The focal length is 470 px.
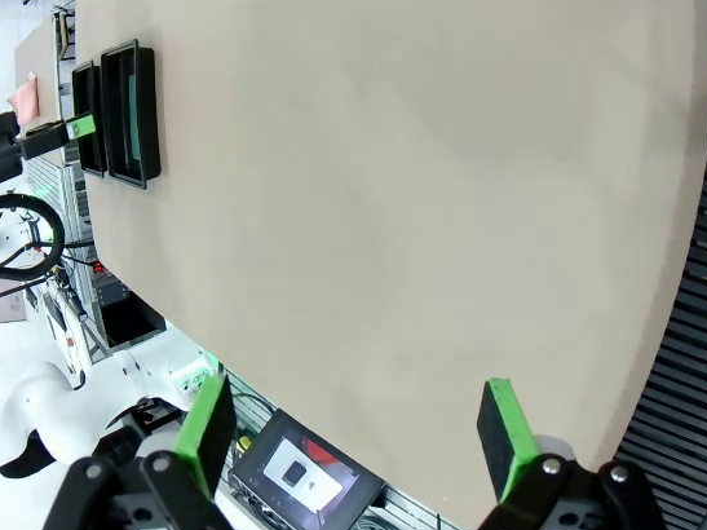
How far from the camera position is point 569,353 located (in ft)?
0.85

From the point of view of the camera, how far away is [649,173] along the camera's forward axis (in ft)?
0.65

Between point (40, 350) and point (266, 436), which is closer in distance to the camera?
point (266, 436)

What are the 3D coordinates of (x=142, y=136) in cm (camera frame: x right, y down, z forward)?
(-26.2, -16.0, 52.1)

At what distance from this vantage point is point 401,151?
0.990ft

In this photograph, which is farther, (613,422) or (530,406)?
(530,406)

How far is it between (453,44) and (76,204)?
177.9 centimetres

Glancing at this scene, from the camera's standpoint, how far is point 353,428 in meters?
0.43

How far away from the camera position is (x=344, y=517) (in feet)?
2.08

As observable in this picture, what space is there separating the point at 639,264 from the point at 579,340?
0.06 metres

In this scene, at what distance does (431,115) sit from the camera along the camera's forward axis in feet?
0.91

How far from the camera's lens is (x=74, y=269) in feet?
5.46

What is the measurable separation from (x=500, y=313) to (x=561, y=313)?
0.04 metres

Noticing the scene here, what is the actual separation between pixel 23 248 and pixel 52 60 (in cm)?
78.0

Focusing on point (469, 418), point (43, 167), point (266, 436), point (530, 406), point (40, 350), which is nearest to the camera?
point (530, 406)

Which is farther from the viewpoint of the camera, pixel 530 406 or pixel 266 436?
pixel 266 436

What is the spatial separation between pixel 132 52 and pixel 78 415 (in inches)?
24.84

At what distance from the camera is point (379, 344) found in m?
0.37

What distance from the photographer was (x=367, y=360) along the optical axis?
385 mm

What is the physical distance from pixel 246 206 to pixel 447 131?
0.774 feet

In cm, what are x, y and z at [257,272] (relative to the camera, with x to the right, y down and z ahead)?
(-9.6, 0.7, 45.9)

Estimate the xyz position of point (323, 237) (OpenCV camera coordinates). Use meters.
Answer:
(-0.024, -0.023, 0.377)

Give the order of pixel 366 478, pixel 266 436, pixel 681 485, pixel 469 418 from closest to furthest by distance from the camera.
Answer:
pixel 681 485 → pixel 469 418 → pixel 366 478 → pixel 266 436
